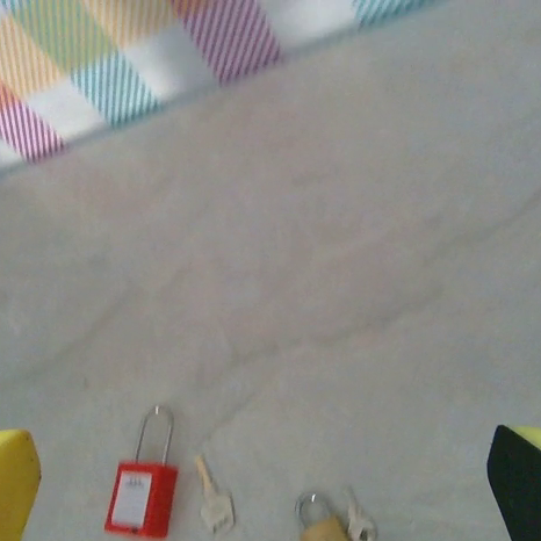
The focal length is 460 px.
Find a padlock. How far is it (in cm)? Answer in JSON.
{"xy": [141, 504], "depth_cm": 29.6}
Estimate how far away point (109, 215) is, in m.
0.514
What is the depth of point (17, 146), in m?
0.680
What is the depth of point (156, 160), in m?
0.525
